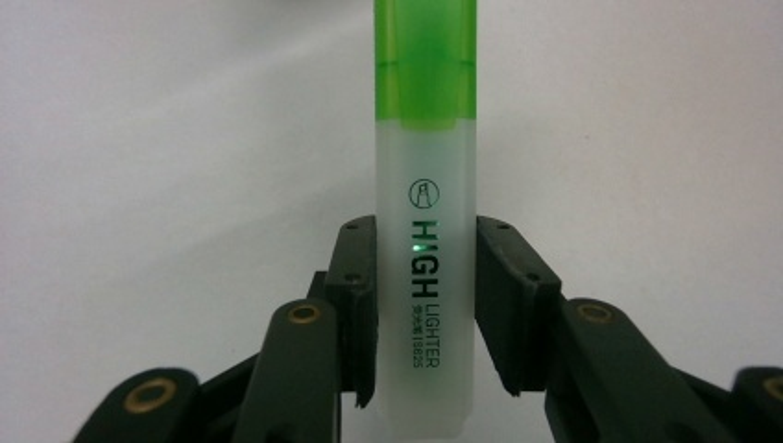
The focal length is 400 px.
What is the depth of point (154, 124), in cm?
16.1
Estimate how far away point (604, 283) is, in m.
0.16
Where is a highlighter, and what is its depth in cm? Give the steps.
Pixel: (425, 28)
Opposite edges: (377, 219), (475, 219)
Apparent size = 475 - 377 = 98 px
Real size ~ 2.2 cm
Depth = focal length * real size / apparent size = 400 * 2.2 / 98 = 9.0 cm
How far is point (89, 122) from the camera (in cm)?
15.9
